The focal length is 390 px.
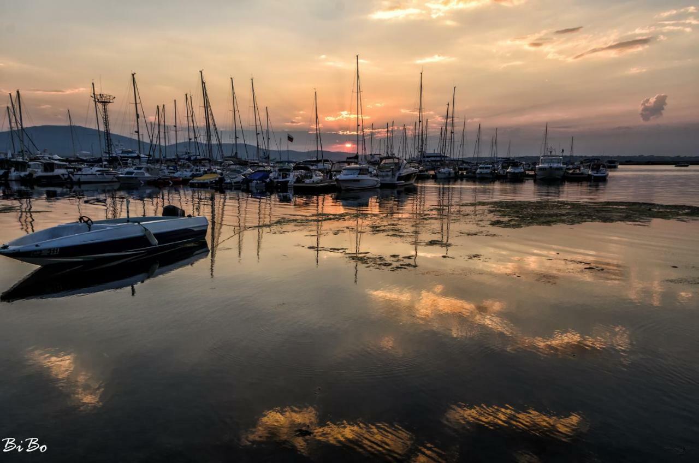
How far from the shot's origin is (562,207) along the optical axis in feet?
96.0

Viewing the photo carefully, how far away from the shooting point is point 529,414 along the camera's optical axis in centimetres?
493

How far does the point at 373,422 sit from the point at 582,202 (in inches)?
1368

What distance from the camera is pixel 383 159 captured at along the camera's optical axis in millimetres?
56562

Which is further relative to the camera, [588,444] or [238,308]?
[238,308]

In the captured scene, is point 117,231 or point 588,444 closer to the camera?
point 588,444

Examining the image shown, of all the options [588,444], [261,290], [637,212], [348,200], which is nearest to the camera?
[588,444]

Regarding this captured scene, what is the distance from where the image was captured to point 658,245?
1539 cm

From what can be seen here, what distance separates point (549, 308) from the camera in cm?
866

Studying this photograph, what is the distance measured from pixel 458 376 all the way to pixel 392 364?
1.01 m

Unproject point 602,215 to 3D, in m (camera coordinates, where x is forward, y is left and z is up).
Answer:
(24.02, -15.75, 0.97)

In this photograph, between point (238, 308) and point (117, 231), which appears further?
point (117, 231)

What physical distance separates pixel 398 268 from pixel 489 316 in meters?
4.04

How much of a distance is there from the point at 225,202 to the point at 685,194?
46648 mm

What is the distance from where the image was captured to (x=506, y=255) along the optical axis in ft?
44.8

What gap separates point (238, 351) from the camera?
6609 mm

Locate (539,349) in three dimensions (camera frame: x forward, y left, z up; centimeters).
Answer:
(672, -330, -206)

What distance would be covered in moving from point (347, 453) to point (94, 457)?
2.73m

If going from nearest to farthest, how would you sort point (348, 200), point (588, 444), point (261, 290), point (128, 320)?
point (588, 444) → point (128, 320) → point (261, 290) → point (348, 200)

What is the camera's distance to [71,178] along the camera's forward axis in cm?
5231

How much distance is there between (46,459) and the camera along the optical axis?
4.14m

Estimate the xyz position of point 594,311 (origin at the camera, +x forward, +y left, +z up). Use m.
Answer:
(8.48, -5.38, -1.76)

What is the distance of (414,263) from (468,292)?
2.99m
